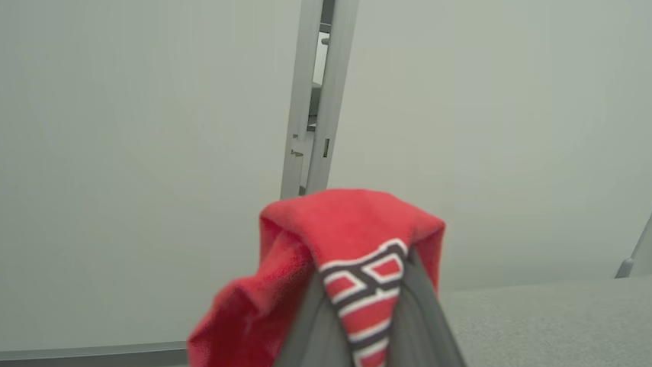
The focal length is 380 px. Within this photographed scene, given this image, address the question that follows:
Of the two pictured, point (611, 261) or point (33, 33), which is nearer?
point (33, 33)

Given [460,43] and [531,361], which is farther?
[460,43]

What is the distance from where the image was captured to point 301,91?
65.7 centimetres

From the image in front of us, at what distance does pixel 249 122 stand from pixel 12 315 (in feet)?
1.775

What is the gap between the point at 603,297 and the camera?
0.547 m

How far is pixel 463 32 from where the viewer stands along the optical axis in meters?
0.660

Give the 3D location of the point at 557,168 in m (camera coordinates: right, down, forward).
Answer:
(0.525, -0.036, 0.803)

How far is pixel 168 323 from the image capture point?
2.451 ft

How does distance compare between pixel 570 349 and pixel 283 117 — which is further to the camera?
pixel 283 117

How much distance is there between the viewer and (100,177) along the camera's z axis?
63.5 cm

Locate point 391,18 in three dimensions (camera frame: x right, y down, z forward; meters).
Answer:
(0.111, -0.275, 0.631)

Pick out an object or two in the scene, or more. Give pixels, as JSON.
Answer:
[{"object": "cloth", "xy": [342, 222]}]

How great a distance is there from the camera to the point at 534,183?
0.806 meters

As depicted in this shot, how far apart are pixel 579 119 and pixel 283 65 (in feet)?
2.080

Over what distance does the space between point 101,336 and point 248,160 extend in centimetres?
44.5

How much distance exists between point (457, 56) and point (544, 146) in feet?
0.963

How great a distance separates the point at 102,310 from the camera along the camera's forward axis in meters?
0.709

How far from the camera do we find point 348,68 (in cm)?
65.3
